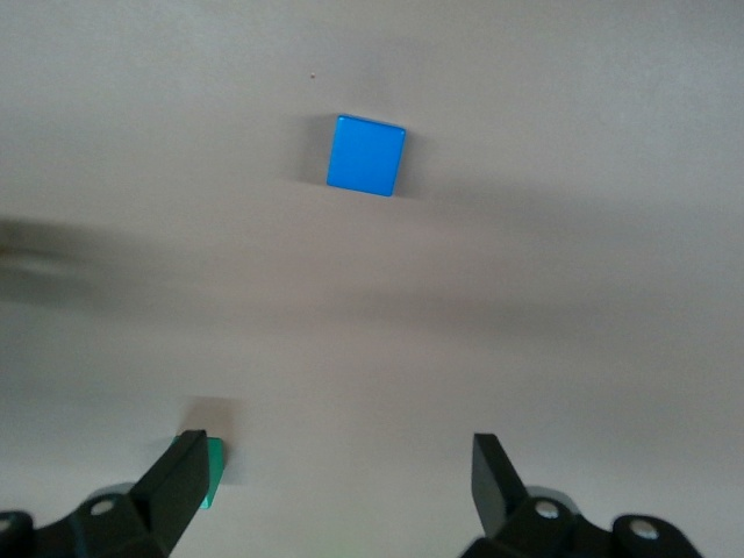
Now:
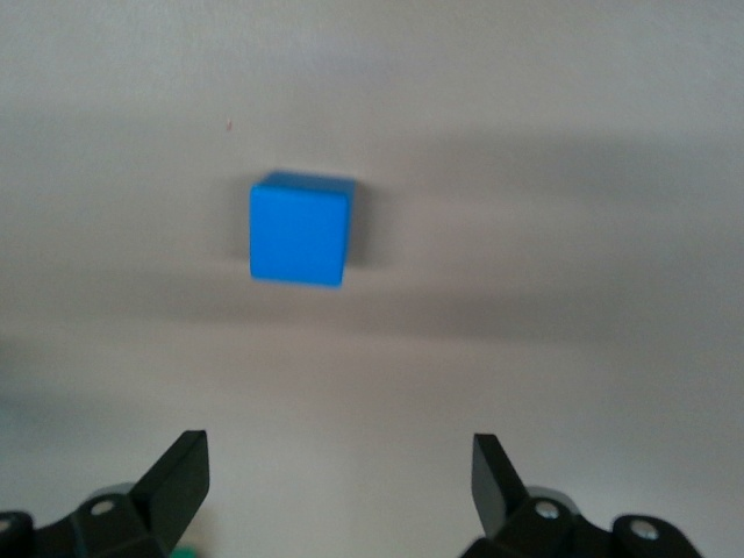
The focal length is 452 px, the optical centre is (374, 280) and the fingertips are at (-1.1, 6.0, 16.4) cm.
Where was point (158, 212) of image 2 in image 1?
[250, 136]
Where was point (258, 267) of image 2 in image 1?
[333, 176]
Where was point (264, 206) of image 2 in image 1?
[345, 131]
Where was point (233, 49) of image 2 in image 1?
[323, 19]
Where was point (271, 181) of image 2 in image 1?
[348, 116]
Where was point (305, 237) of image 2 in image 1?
[372, 157]
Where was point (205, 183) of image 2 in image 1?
[289, 117]
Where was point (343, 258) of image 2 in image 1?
[395, 177]
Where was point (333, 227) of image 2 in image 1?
[392, 151]
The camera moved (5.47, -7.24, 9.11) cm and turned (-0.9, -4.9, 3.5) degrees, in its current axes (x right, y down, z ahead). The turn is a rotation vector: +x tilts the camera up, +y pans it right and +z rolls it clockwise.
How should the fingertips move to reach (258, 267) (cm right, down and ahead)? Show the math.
In image 1: (333, 176)
Lens distortion: small
Corrected for the turn = (333, 176) rotated by (0.9, 4.9, -3.5) degrees = (365, 171)
Parallax in x = 365 - 258 = 107 px
Pixels from centre = 365 - 374 = -9 px
Depth = (focal length * move right - pixels from centre * move ahead) / parallax = (452 * 5.47 - (-9) * 9.11) / 107 = (2472.44 - (-81.99)) / 107 = 2554.43 / 107 = 23.9 cm
Right of the camera = (x - centre x) * depth / focal length = (258 - 374) * 23.9 / 452 = -6.1 cm
Down from the camera = (y - centre y) * depth / focal length = (267 - 280) * 23.9 / 452 = -0.7 cm
Offset = (right, down, depth) - fingertips = (-6.1, -0.7, 23.9) - (-1.1, 6.0, 16.4) = (-5.0, -6.7, 7.5) cm
If I closed now, would that point be between the fingertips? no
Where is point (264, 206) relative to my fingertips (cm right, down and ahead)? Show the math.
In image 1: (345, 131)
Lens distortion: small
Corrected for the turn = (345, 131) rotated by (0.9, 4.9, -3.5) degrees = (374, 124)
Parallax in x = 374 - 264 = 110 px
Pixels from centre = 374 - 374 = 0 px
Depth = (focal length * move right - pixels from centre * move ahead) / parallax = (452 * 5.47 - 0 * 9.11) / 110 = (2472.44 - 0) / 110 = 2472.44 / 110 = 22.5 cm
Right of the camera = (x - centre x) * depth / focal length = (264 - 374) * 22.5 / 452 = -5.5 cm
Down from the camera = (y - centre y) * depth / focal length = (206 - 280) * 22.5 / 452 = -3.7 cm
Offset = (right, down, depth) - fingertips = (-5.5, -3.7, 22.5) - (-1.1, 6.0, 16.4) = (-4.4, -9.7, 6.1) cm
If I closed now, would that point be between the fingertips? no
